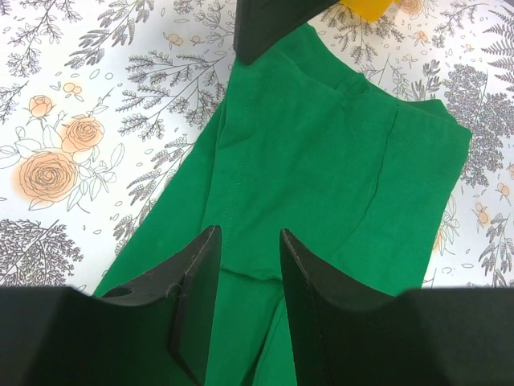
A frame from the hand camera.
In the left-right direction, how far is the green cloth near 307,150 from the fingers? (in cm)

right by 5.0 cm

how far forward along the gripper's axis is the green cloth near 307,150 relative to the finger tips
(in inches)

4.8 in

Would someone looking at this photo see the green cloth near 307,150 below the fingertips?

no

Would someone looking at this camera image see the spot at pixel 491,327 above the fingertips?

no

